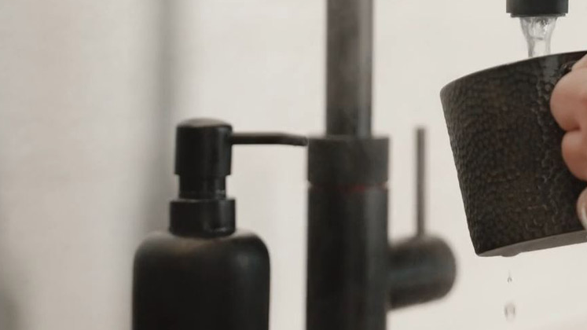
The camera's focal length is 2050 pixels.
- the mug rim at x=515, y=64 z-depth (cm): 96.9
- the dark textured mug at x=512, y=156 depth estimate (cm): 98.2
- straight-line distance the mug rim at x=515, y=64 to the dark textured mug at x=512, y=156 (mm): 46
